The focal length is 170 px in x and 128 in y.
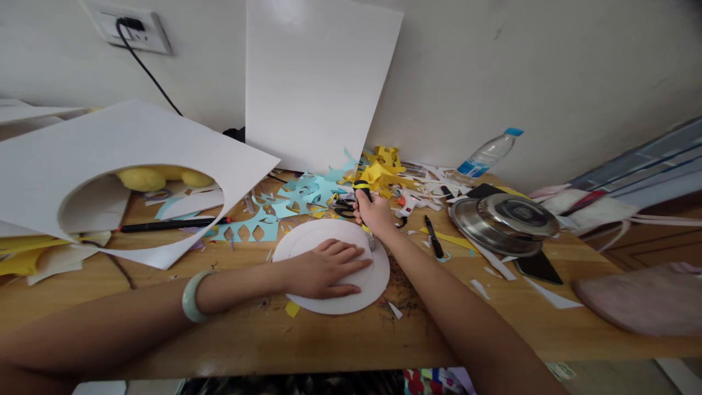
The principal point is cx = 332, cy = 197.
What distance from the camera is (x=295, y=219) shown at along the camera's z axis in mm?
343

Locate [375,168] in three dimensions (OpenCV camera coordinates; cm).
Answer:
(10.2, -9.2, 41.5)

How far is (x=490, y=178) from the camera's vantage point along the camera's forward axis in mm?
635

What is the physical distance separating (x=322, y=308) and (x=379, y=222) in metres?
0.17

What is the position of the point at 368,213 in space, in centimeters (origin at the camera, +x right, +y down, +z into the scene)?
(6.0, 3.5, 28.9)

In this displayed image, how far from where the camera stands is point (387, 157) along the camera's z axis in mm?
479

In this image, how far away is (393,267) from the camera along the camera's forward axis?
0.29 metres

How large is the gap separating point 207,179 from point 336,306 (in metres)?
0.40

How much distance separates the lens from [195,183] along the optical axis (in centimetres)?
36.3

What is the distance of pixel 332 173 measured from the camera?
40.7cm

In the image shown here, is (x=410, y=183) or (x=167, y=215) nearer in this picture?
(x=167, y=215)

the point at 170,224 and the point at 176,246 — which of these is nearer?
the point at 176,246

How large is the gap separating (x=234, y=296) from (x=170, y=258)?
0.14m

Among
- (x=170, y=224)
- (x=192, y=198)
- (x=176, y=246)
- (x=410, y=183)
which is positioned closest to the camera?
(x=176, y=246)

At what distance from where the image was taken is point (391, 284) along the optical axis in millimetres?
270

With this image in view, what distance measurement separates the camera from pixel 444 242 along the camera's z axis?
352 millimetres

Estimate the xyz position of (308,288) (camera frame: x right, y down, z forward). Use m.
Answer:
(-0.031, 0.152, 0.218)

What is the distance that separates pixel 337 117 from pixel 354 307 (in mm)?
460

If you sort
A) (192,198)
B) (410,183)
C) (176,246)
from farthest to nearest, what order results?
(410,183) > (192,198) > (176,246)

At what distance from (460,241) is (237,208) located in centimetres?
46.3

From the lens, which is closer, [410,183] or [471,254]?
[471,254]

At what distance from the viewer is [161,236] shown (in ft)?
0.93

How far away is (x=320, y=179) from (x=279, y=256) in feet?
0.73
